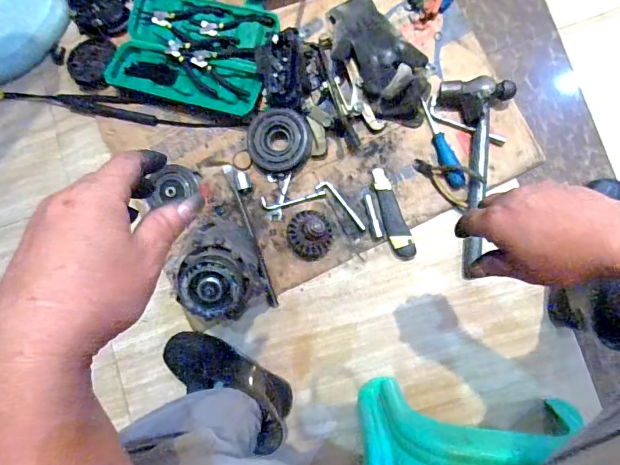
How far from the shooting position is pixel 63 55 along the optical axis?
84.7cm

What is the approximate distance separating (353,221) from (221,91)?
1.108 ft

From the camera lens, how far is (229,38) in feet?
2.568

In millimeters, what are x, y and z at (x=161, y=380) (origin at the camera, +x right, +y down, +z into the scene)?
(-279, 279, 790)

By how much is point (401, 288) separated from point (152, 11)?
0.703 metres

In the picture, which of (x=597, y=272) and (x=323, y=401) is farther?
(x=323, y=401)

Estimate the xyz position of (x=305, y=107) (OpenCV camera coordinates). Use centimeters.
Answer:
(-0.9, -22.2, 74.7)

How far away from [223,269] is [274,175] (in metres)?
0.246

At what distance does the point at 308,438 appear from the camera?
2.412 ft

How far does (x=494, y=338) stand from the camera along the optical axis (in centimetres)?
71.0

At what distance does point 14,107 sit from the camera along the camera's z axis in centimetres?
86.6

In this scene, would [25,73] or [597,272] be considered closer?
[597,272]

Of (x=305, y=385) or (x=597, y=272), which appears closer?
(x=597, y=272)

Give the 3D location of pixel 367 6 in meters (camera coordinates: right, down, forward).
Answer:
(0.102, -0.397, 0.738)

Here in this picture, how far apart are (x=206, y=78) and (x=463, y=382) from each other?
0.706 metres

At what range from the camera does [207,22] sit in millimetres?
792

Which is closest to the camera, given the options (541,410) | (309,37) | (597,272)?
(597,272)

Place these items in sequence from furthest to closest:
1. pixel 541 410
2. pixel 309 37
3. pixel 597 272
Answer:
1. pixel 309 37
2. pixel 541 410
3. pixel 597 272

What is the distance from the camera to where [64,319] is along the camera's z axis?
0.638 ft

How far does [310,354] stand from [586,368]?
45.3 centimetres

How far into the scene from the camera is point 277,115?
72.8cm

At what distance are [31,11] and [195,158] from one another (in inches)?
17.26

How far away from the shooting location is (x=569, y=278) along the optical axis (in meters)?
0.291
